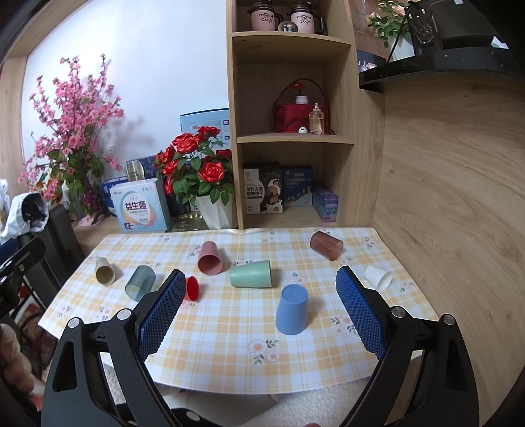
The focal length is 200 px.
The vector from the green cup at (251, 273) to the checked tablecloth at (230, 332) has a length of 155 millimeters.
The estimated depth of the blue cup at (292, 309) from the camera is 349 millimeters.
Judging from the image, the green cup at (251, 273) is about 105 millimeters long.
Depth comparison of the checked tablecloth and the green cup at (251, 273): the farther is the green cup.
